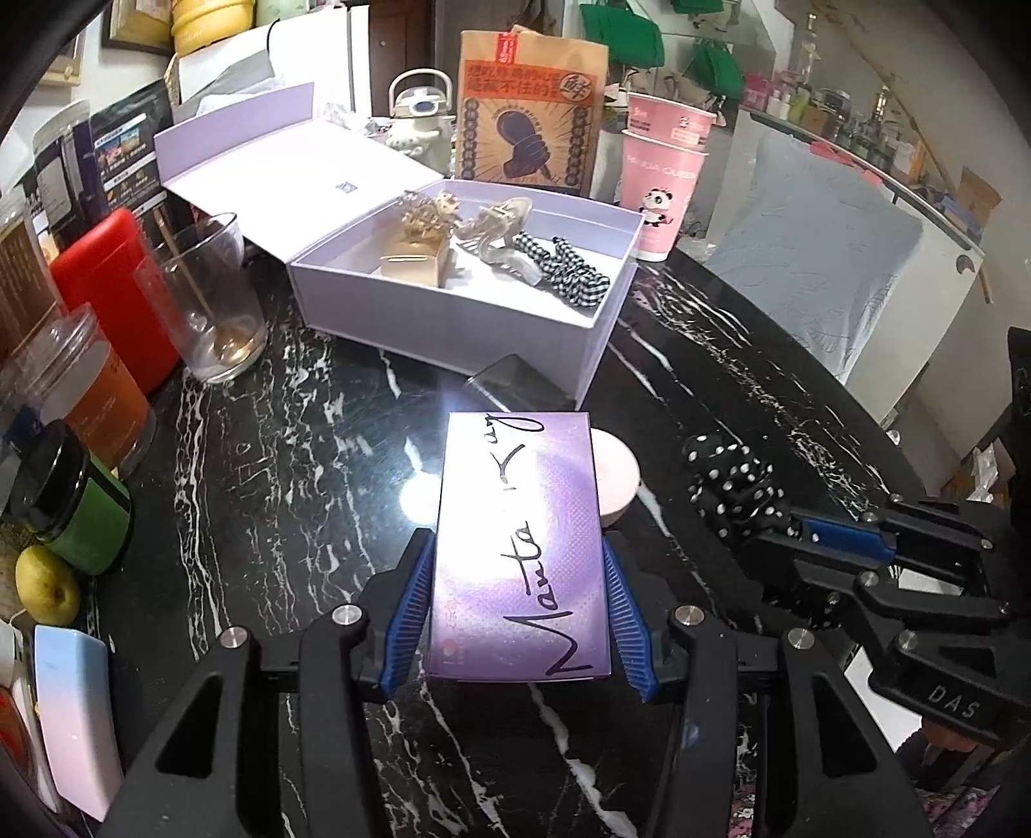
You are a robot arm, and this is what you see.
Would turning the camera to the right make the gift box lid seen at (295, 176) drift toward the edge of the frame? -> Yes.
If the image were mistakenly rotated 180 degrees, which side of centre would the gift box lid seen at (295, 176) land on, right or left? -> Right.
